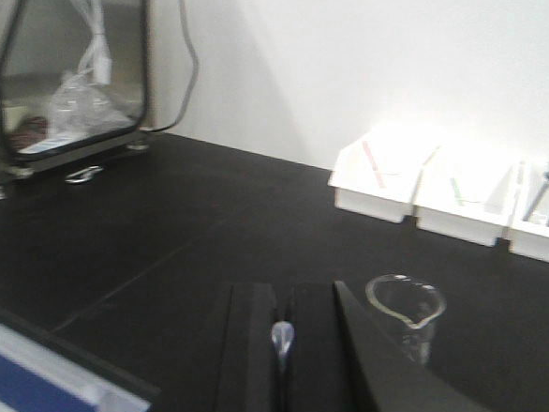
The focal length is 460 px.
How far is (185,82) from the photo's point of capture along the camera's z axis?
1.242 meters

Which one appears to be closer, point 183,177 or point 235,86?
point 183,177

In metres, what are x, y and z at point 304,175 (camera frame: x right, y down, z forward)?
(0.069, -0.070, 1.081)

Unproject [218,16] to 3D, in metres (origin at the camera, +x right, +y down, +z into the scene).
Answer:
(-0.137, -0.468, 1.135)

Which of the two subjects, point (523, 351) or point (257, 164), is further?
point (257, 164)

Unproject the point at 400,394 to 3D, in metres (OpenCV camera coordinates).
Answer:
(0.019, 0.029, 0.072)

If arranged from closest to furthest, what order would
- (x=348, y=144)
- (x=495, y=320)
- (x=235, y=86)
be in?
(x=495, y=320) < (x=348, y=144) < (x=235, y=86)

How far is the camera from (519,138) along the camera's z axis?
0.917m

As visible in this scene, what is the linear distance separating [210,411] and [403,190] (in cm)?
81.4

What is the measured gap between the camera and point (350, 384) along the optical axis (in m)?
0.084

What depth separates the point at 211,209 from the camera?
880 mm

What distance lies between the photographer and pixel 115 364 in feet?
1.674

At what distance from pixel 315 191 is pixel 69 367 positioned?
592 mm

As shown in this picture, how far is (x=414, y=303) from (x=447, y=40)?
629mm

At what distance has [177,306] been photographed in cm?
60.5

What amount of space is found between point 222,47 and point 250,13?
115 mm

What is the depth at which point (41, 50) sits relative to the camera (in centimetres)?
89.6

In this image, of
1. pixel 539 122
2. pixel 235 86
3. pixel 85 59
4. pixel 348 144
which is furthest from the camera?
pixel 235 86

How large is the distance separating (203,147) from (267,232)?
1.650ft

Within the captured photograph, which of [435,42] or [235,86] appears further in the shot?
[235,86]

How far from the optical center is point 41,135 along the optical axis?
95.0 centimetres

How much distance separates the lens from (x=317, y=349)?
9.2cm

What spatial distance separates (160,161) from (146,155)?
6.0cm
